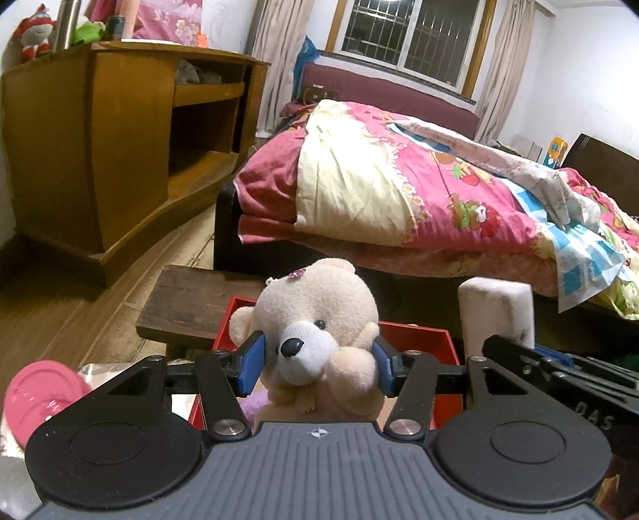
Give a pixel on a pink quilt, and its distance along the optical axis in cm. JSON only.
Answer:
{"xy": [419, 192], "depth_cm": 44.9}

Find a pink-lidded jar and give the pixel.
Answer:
(40, 392)

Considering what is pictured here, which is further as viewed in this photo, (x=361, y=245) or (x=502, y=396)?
(x=361, y=245)

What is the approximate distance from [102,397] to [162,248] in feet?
3.115

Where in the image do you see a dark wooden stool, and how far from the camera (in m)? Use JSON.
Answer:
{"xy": [191, 300], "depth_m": 0.426}

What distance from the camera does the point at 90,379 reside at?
0.256 m

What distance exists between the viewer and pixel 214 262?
504 mm

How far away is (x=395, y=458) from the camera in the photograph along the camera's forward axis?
0.051 m

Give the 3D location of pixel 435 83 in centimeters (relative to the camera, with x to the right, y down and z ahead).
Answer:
(115.7, -185.6, 237.7)

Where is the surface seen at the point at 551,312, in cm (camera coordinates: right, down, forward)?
(56.0, 10.1, 55.4)

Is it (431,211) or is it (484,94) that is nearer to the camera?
(431,211)

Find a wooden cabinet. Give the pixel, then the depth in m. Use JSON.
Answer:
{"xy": [100, 140], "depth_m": 0.469}

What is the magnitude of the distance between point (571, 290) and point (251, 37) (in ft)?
9.569

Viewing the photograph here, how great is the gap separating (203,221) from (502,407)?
1139 mm

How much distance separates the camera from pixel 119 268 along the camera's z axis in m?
0.709

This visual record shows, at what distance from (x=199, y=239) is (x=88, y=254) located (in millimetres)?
424

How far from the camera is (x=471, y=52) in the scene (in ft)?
7.062

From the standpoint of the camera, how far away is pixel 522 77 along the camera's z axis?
80.54 inches

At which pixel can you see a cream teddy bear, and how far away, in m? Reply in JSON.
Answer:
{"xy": [315, 332], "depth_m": 0.130}

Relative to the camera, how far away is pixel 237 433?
0.190 feet

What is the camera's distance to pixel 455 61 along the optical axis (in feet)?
7.472

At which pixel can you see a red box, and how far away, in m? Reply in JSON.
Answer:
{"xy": [415, 340], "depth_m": 0.374}

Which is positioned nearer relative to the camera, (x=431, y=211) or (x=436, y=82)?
(x=431, y=211)
